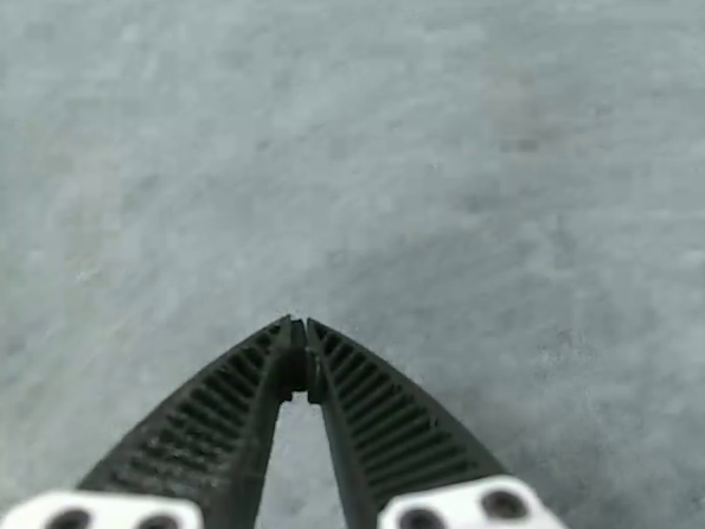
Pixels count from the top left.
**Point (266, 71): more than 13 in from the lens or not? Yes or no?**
no

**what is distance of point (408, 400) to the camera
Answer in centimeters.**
It's about 10.3 cm away.

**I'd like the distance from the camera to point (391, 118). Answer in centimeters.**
It's about 19.7 cm away.

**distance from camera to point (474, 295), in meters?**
Roughly 0.183 m.

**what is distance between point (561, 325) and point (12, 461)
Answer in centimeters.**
Roughly 17.6 cm in a straight line.

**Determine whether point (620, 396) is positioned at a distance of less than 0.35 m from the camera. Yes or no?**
yes

